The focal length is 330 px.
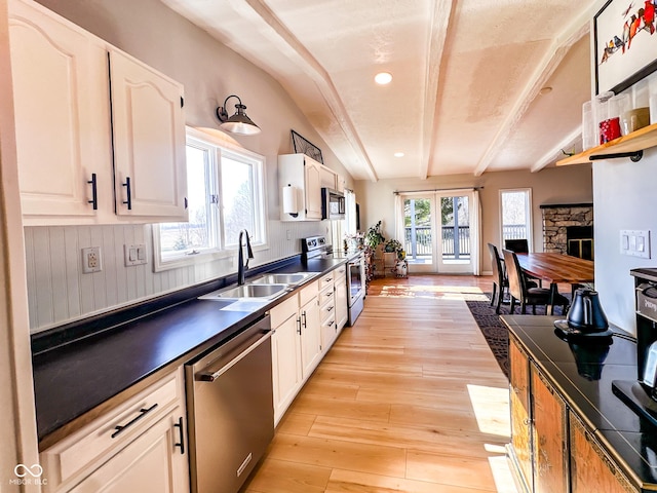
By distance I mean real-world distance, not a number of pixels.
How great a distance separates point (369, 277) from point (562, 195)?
14.9 ft

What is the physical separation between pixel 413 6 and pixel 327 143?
3.20 metres

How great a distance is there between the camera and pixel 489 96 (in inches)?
145

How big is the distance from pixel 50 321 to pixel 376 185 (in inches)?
297

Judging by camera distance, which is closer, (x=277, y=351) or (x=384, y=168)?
(x=277, y=351)

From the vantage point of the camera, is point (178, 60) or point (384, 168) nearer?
point (178, 60)

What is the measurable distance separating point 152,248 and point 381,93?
2881mm

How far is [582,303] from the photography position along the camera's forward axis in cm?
140

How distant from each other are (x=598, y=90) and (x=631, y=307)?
1094mm

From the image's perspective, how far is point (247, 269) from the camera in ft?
9.16

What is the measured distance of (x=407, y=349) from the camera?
11.0 ft

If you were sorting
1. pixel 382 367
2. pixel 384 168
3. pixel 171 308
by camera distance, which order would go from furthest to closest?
pixel 384 168 > pixel 382 367 > pixel 171 308

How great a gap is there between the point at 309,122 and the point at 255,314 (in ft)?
11.3

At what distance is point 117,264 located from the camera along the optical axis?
162 centimetres

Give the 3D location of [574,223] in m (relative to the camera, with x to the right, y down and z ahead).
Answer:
(5.23, -0.49, 7.10)

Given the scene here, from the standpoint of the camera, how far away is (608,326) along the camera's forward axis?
141 cm

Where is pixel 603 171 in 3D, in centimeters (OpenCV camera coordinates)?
(140, -38, 169)

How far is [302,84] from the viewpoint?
3.50 metres

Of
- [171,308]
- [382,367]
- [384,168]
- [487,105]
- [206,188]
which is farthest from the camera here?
[384,168]

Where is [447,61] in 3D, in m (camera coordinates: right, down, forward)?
(1.06, -1.65, 2.97)

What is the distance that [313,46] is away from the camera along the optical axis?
2.66 metres

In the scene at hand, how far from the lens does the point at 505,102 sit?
3.86 m

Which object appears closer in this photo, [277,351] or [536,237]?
[277,351]
